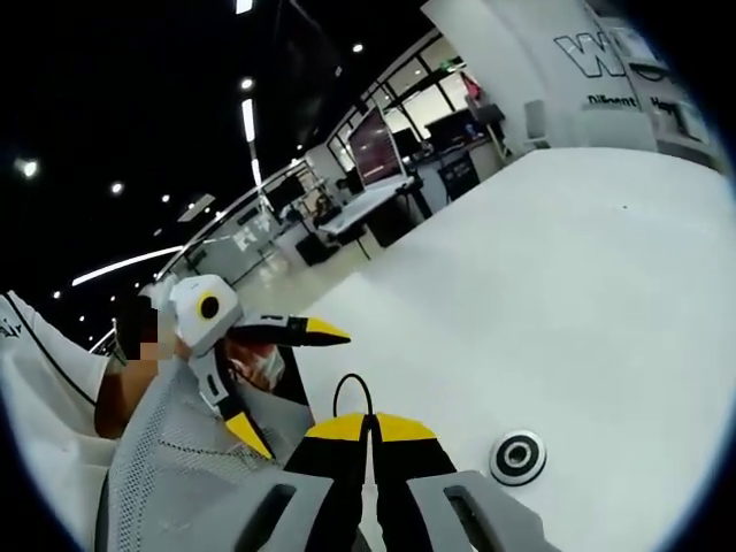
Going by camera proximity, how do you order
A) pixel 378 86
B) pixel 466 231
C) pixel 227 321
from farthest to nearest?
pixel 378 86 → pixel 466 231 → pixel 227 321

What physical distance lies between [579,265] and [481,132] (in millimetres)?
2404

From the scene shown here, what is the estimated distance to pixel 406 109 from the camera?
302.5cm

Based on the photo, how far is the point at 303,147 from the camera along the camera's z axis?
440.5 cm

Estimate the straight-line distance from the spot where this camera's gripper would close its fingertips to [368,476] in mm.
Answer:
115

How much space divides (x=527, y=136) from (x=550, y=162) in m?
1.57

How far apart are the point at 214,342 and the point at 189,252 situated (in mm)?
5552

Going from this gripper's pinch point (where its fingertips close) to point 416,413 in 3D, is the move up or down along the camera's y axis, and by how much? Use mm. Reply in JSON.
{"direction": "down", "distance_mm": 53}

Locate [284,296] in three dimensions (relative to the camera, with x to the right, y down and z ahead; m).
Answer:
(-1.164, 0.037, 3.137)

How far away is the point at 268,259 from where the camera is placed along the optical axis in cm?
464.2

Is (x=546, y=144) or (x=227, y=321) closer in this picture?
(x=227, y=321)

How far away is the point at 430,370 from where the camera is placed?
0.24m

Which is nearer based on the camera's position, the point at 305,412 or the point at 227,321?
the point at 227,321

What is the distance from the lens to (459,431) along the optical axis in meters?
0.17

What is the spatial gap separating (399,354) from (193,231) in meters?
5.72

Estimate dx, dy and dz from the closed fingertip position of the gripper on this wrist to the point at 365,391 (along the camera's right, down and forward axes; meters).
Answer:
(-0.011, 0.046, 0.127)

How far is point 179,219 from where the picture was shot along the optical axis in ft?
10.98

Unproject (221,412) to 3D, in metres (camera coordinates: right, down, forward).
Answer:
(-0.132, 0.104, 0.166)

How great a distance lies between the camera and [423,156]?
2.14 metres

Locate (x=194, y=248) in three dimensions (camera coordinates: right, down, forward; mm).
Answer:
(-3804, -961, 4195)

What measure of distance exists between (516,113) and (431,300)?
7.475 feet

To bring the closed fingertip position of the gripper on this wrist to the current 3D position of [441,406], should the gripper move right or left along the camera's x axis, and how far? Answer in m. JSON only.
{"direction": "right", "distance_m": 0.061}

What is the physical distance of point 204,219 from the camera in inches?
167.14

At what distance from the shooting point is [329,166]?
4586mm

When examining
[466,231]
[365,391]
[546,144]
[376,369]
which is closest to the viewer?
[365,391]

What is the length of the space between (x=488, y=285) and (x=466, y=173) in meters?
2.01

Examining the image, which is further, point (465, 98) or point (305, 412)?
point (465, 98)
